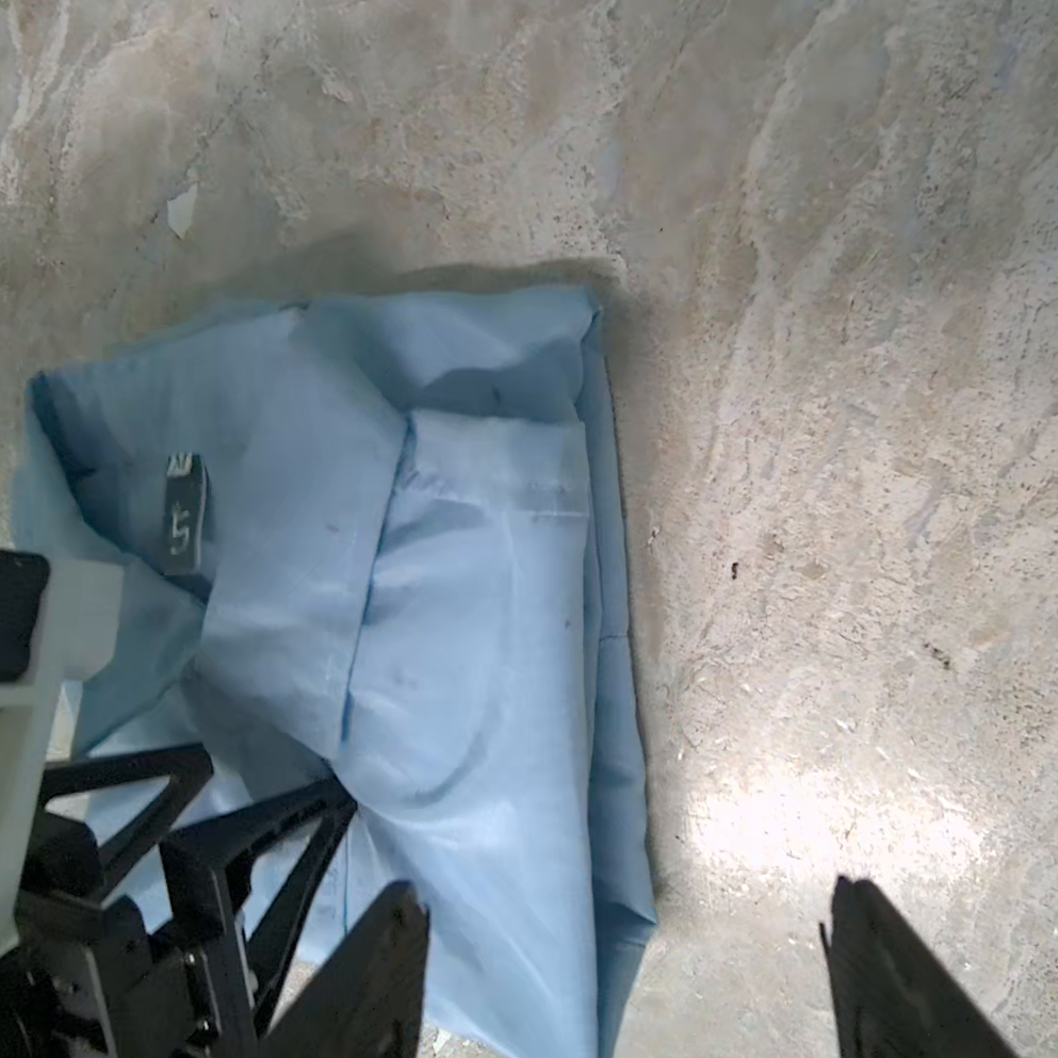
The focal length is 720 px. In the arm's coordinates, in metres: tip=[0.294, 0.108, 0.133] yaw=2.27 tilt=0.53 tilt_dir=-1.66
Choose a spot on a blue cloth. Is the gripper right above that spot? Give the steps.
Blue cloth: pixel (392, 637)
Spot straight below the gripper: (778, 651)
Error right in the picture ~ -0.114 m
Error up in the picture ~ 0.000 m
Picture right, in the arm's axes = (cos(yaw), sin(yaw)) = (cos(2.27), sin(2.27)) = (-0.644, 0.765)
Picture up, in the arm's axes = (-sin(yaw), cos(yaw)) = (-0.765, -0.644)
Move = error right * picture right + error up * picture up = -0.114 * (-0.644, 0.765) + 0.000 * (-0.765, -0.644) = (0.073, -0.087) m
Goal = tip + move = (0.294, 0.108) + (0.073, -0.087) = (0.367, 0.021) m
Distance to move = sqrt(0.073**2 + (-0.087)**2) = 0.114 m
Lined up (within 0.02 m)? 0.114 >= 0.02, so no
